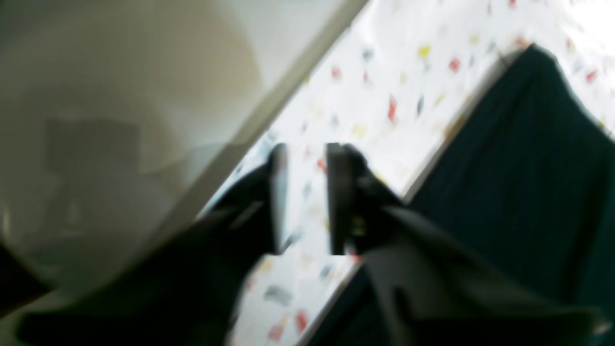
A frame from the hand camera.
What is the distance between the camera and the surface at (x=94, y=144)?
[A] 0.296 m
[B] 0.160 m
[B]

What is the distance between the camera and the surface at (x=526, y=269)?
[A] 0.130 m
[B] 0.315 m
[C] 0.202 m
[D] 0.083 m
[C]

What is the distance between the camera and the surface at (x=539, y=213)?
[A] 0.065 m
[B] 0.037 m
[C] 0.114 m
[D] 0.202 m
[D]

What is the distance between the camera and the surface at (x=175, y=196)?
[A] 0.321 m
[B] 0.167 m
[B]

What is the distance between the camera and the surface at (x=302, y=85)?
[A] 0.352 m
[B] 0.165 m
[B]

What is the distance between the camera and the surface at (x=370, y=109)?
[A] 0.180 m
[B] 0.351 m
[A]

